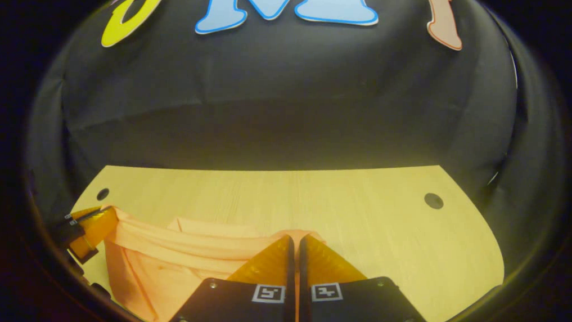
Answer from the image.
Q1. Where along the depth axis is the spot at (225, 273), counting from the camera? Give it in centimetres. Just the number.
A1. 17.1

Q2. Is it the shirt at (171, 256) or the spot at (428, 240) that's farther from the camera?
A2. spot at (428, 240)

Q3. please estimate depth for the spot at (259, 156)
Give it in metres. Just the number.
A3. 0.387

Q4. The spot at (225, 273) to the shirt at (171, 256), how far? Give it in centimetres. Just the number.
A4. 8.8

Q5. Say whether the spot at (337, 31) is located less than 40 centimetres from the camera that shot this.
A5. yes

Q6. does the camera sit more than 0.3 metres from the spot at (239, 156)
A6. yes

